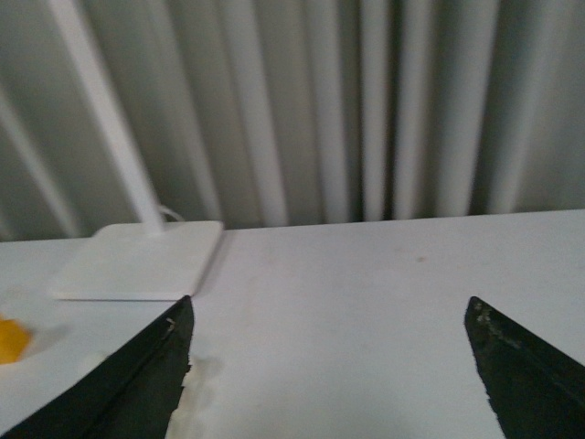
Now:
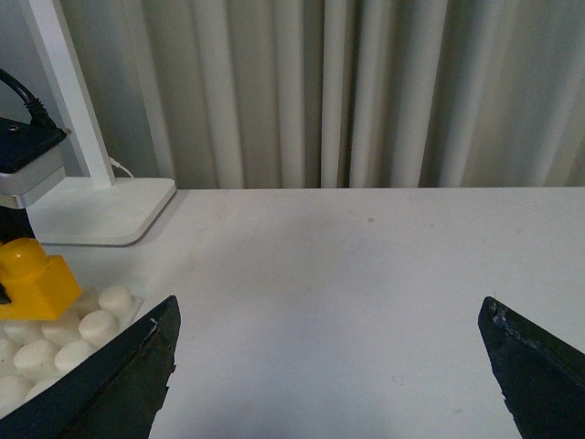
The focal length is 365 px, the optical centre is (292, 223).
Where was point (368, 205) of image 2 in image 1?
[416, 240]
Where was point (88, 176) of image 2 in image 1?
[140, 222]
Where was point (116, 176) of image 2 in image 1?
[167, 221]
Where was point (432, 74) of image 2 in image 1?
[478, 105]
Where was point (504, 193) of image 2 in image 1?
[560, 217]
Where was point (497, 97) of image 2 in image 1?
[549, 118]
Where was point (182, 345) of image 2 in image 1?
[248, 411]
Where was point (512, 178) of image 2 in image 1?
[568, 196]
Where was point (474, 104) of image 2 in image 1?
[525, 130]
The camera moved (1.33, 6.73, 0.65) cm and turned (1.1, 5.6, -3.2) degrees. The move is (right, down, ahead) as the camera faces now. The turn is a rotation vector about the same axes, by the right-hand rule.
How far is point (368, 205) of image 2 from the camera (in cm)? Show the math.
Match in image 1: (416, 240)
Lens distortion: small
With the camera's turn undone = (416, 240) rotated by (-1.1, -5.6, 3.2) degrees = (376, 252)
Parallax in y = 252 - 205 = 47 px
Pixels from centre = 252 - 223 = 29 px
Depth = (focal length · move down - pixels from centre · move ahead) / parallax = (365 · 6.73 - 29 · 0.65) / 47 = (2456.45 - 18.85) / 47 = 2437.6 / 47 = 51.9 cm
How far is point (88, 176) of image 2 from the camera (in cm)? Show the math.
Match in image 1: (140, 222)
Lens distortion: small
With the camera's turn undone = (140, 222) rotated by (-1.1, -5.6, 3.2) degrees = (96, 219)
Parallax in y = 219 - 176 = 43 px
Pixels from centre = 219 - 223 = -4 px
Depth = (focal length · move down - pixels from centre · move ahead) / parallax = (365 · 6.73 - (-4) · 0.65) / 43 = (2456.45 - (-2.6)) / 43 = 2459.05 / 43 = 57.2 cm
